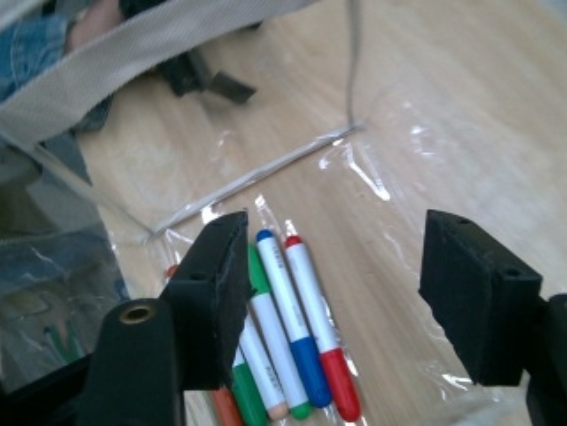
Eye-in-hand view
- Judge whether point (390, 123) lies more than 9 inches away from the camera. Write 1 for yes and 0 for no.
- 1
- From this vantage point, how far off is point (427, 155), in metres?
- 0.322 metres
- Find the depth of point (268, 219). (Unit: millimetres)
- 324 millimetres
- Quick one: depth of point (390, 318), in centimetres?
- 28.0 centimetres
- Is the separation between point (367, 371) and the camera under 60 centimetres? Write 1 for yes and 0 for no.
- 1
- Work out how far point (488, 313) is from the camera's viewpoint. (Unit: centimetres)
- 7.0 centimetres
